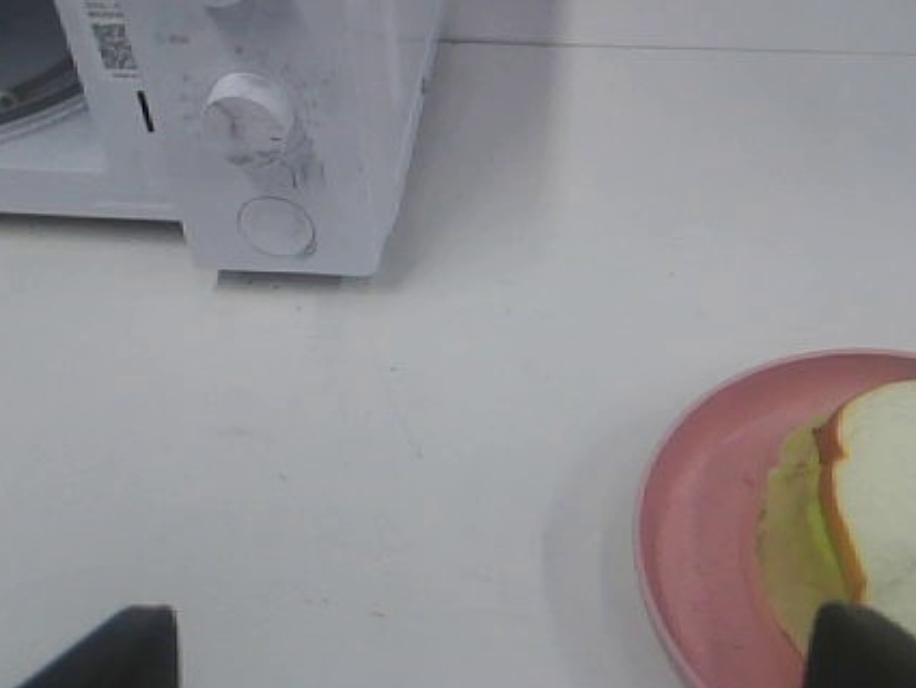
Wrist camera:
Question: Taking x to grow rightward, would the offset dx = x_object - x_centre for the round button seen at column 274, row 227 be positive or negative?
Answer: negative

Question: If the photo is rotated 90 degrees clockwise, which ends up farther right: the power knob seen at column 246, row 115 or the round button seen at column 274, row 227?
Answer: the power knob

